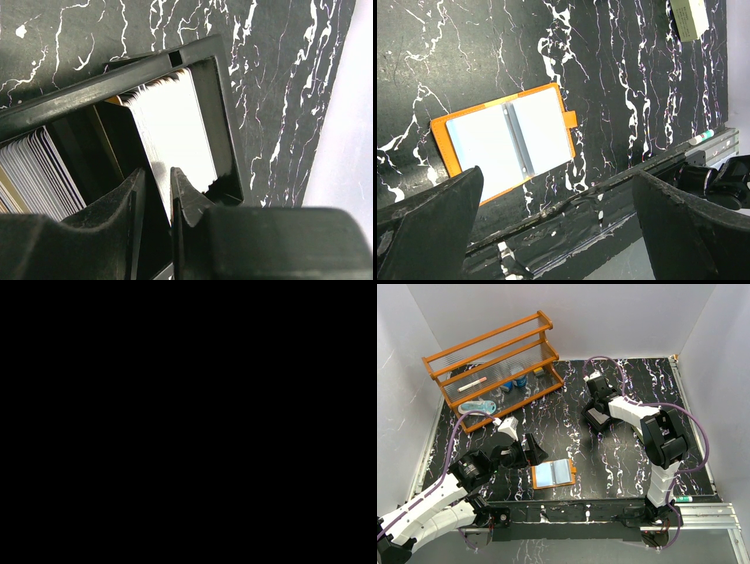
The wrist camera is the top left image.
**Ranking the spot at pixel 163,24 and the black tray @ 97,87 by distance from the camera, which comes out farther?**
spot at pixel 163,24

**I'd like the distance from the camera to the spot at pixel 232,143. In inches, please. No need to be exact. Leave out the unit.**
7

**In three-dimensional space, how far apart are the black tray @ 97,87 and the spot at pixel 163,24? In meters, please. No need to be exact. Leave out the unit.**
0.12

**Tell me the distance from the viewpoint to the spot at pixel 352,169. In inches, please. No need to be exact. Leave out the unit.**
16

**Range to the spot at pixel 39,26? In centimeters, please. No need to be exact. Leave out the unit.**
15

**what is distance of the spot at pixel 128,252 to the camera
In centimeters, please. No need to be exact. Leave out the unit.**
9

